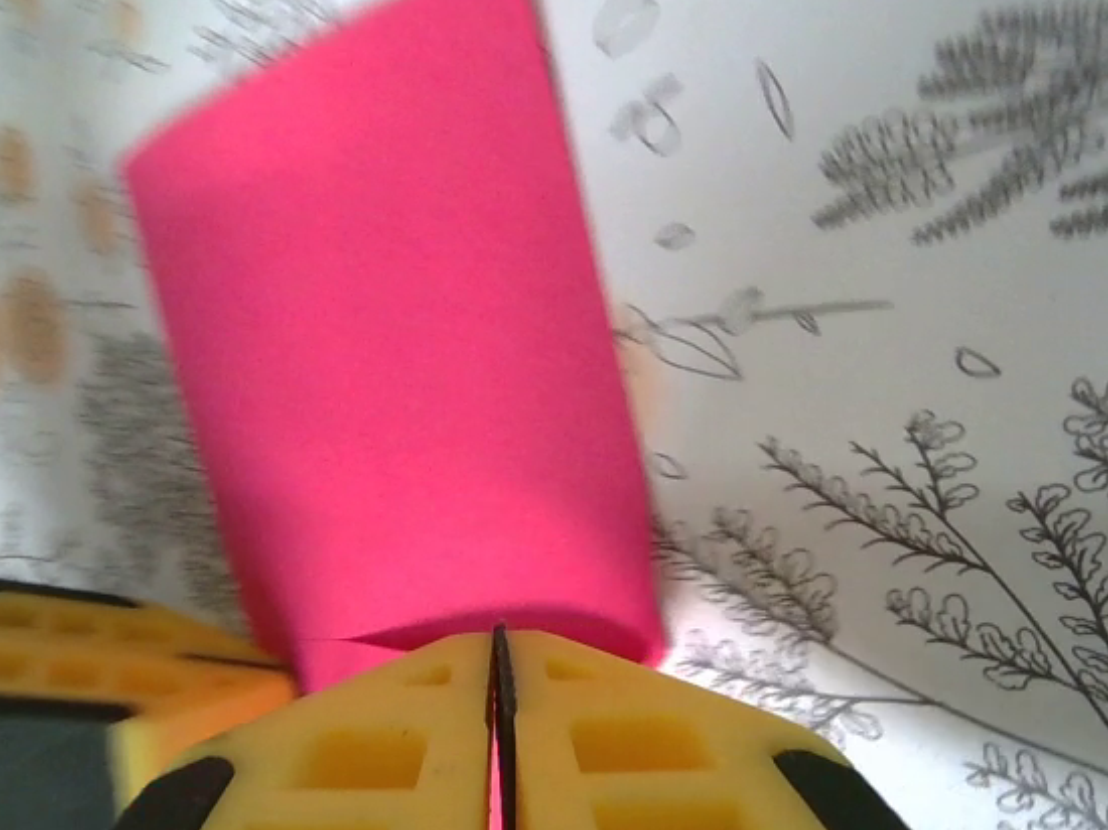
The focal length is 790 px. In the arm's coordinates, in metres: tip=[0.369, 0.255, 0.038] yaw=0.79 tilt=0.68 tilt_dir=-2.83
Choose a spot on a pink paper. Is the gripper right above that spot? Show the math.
Pink paper: at (365, 228)
Going straight down, the gripper lands at: (594, 596)
Offset right in the image ≈ -0.039 m
Offset up in the image ≈ 0.053 m
Image right, in the arm's axes = (cos(yaw), sin(yaw)) = (cos(0.79), sin(0.79)) = (0.704, 0.710)
Image up, in the arm's axes = (-sin(yaw), cos(yaw)) = (-0.710, 0.704)
Move = offset right × image right + offset up × image up = -0.039 × (0.704, 0.710) + 0.053 × (-0.710, 0.704) = (-0.065, 0.010) m
Target = tip + move = (0.369, 0.255) + (-0.065, 0.010) = (0.304, 0.265) m
Length of the move = √((-0.065)² + 0.010²) = 0.066 m
Lined up (within 0.02 m)? 0.066 ≥ 0.02, so no
